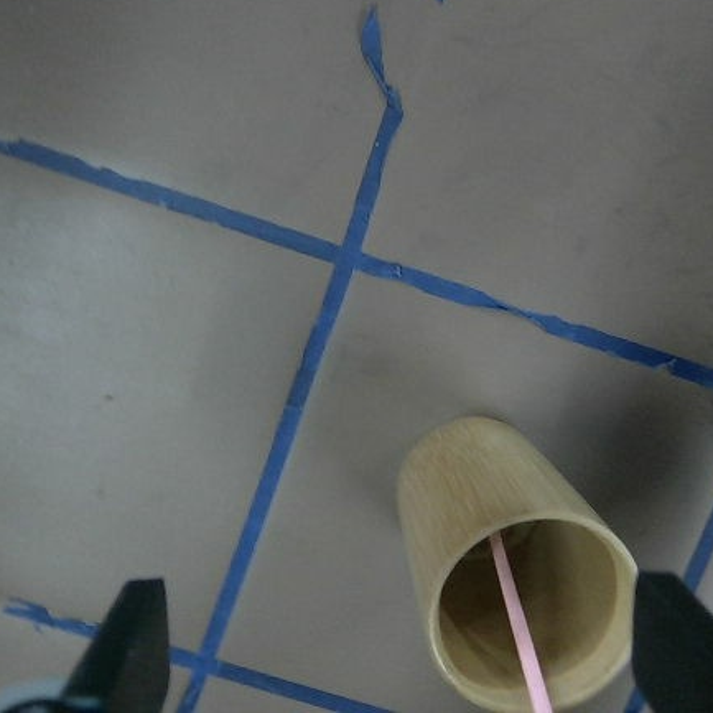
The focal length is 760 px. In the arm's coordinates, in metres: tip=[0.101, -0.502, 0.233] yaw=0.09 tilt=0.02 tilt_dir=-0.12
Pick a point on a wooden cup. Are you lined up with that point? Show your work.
Wooden cup: pixel (473, 481)
Where the gripper would land: (357, 386)
Gap right in the image ≈ 0.046 m
Gap up in the image ≈ -0.026 m
Image right, in the arm's axes = (cos(yaw), sin(yaw)) = (cos(0.09), sin(0.09)) = (0.996, 0.090)
Image up, in the arm's axes = (-sin(yaw), cos(yaw)) = (-0.090, 0.996)
Move = gap right × image right + gap up × image up = 0.046 × (0.996, 0.090) + (-0.026) × (-0.090, 0.996) = (0.048, -0.022) m
New position = tip + move = (0.101, -0.502) + (0.048, -0.022) = (0.149, -0.524) m
Distance to move = √(0.048² + (-0.022)²) = 0.053 m
Lined up (within 0.02 m)? 0.053 ≥ 0.02, so no
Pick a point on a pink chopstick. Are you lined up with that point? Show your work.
Pink chopstick: pixel (527, 654)
Where the gripper would land: (357, 386)
Gap right in the image ≈ 0.062 m
Gap up in the image ≈ -0.088 m
Image right, in the arm's axes = (cos(yaw), sin(yaw)) = (cos(0.09), sin(0.09)) = (0.996, 0.090)
Image up, in the arm's axes = (-sin(yaw), cos(yaw)) = (-0.090, 0.996)
Move = gap right × image right + gap up × image up = 0.062 × (0.996, 0.090) + (-0.088) × (-0.090, 0.996) = (0.070, -0.082) m
New position = tip + move = (0.101, -0.502) + (0.070, -0.082) = (0.171, -0.584) m
Distance to move = √(0.070² + (-0.082)²) = 0.108 m
Lined up (within 0.02 m)? 0.108 ≥ 0.02, so no
